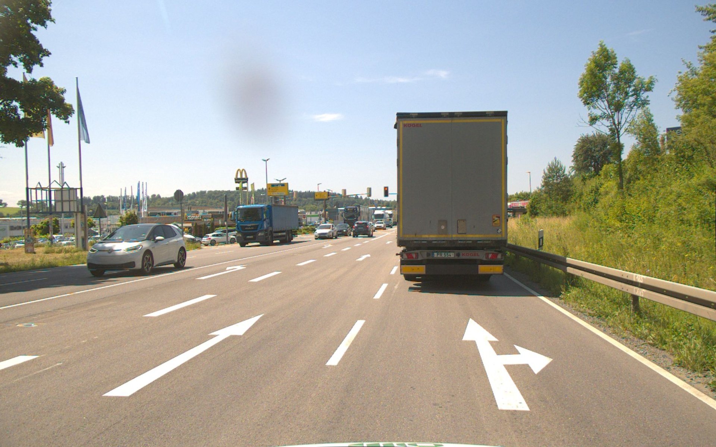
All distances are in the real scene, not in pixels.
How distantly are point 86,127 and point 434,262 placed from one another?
35090 mm

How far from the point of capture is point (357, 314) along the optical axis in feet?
34.2

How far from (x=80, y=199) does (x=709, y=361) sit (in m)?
42.1

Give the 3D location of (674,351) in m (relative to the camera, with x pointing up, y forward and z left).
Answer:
(-1.50, 7.23, -3.73)

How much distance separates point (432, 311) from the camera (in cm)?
1079

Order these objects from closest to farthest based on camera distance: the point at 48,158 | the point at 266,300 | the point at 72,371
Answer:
the point at 72,371, the point at 266,300, the point at 48,158

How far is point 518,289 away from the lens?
46.7 feet

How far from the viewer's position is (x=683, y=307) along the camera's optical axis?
731 cm

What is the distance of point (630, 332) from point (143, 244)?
49.8 ft

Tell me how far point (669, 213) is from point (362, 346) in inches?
719

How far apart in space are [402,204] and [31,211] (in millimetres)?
35001

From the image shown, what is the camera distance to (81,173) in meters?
41.5

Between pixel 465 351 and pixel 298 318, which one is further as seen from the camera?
pixel 298 318

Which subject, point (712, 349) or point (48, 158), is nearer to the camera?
point (712, 349)

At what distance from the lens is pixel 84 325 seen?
9.31m

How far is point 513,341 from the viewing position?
785cm

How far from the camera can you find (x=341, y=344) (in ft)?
25.5

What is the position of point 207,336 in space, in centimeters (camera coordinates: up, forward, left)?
(-152, 825, 215)

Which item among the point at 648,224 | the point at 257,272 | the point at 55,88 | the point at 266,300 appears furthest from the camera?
the point at 55,88

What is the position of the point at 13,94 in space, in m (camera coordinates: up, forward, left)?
(4.79, 24.15, 14.06)

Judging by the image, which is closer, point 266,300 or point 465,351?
point 465,351

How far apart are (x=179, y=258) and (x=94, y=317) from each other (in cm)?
1123

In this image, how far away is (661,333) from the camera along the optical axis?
7934 millimetres
